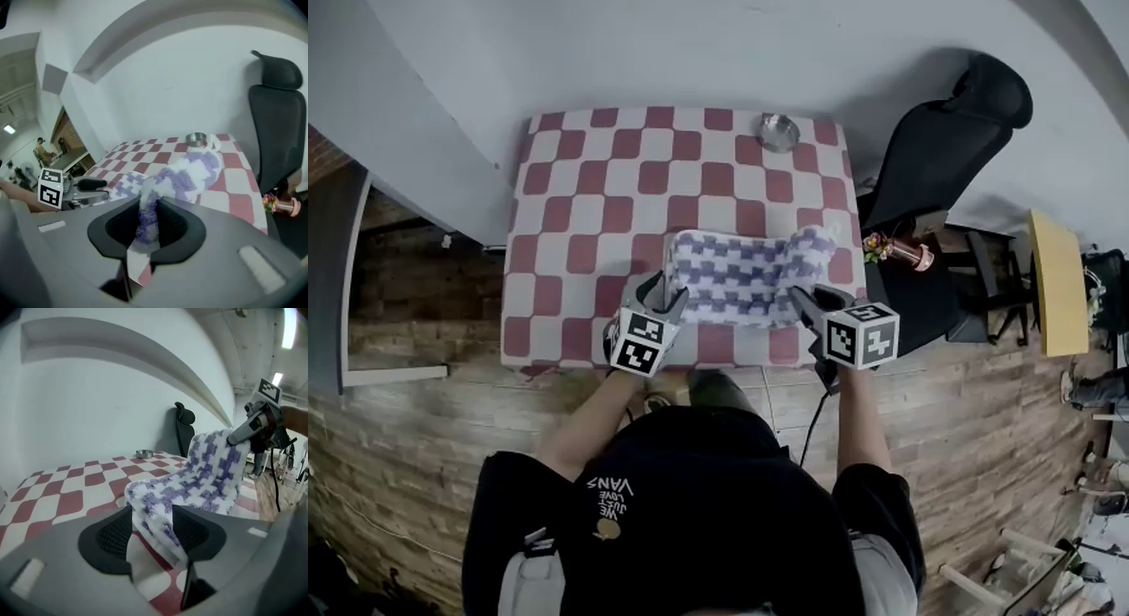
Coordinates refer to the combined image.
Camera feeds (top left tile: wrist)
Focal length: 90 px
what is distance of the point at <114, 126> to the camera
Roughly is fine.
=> Around 77 centimetres.
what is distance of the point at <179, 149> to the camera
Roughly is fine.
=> Around 43 centimetres.
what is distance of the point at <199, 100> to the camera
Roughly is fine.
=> Around 42 centimetres.
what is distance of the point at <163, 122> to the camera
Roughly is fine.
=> Around 57 centimetres.
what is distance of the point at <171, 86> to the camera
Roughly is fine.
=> Around 43 centimetres.
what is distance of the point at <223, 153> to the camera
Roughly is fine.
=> Around 31 centimetres.
